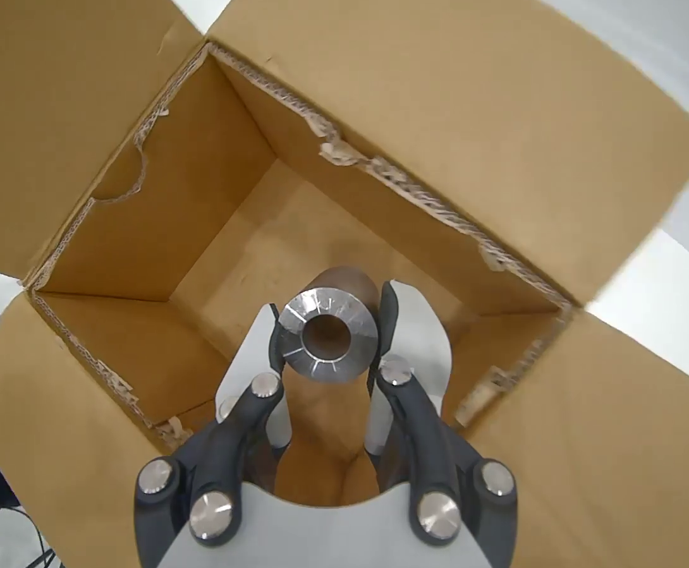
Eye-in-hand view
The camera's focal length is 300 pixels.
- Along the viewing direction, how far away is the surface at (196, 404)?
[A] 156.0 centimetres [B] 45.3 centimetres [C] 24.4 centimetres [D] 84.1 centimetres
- C
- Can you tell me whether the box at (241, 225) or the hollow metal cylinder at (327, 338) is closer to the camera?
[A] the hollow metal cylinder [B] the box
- A
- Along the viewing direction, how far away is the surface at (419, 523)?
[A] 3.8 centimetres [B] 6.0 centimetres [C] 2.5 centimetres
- B
